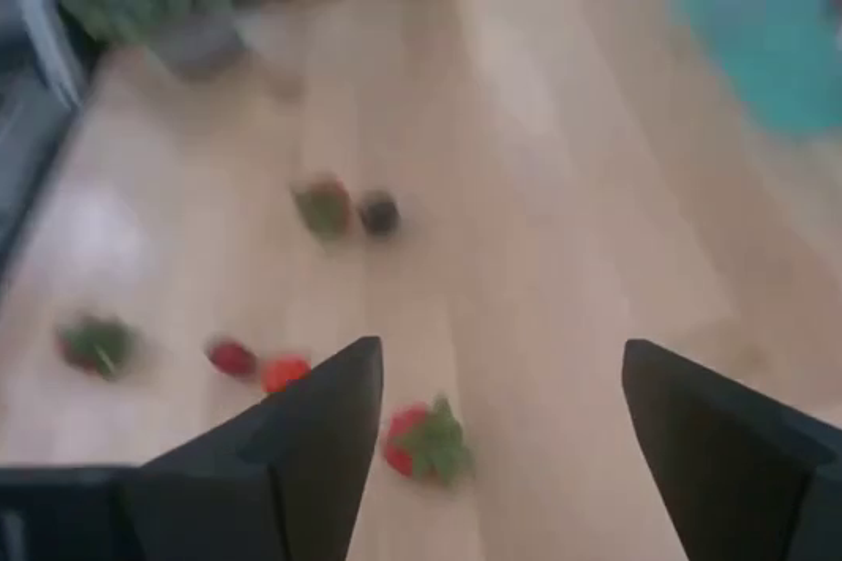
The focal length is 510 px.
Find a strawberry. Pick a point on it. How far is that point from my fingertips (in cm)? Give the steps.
Where the fingertips would meet: at (508, 371), depth ≈ 10.9 cm
Strawberry: at (424, 443), depth ≈ 21.7 cm
Forward = object depth - fingertip depth = 21.7 - 10.9 = 10.8 cm
Right of the fingertips ≈ -2.5 cm
Down from the fingertips ≈ 4.9 cm
Straight-line distance = √(forward² + right² + down²) = √(10.8² + (-2.5)² + 4.9²) = 12.1 cm
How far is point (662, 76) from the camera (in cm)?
34.6
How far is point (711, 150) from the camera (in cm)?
30.2
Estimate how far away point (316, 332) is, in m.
0.29
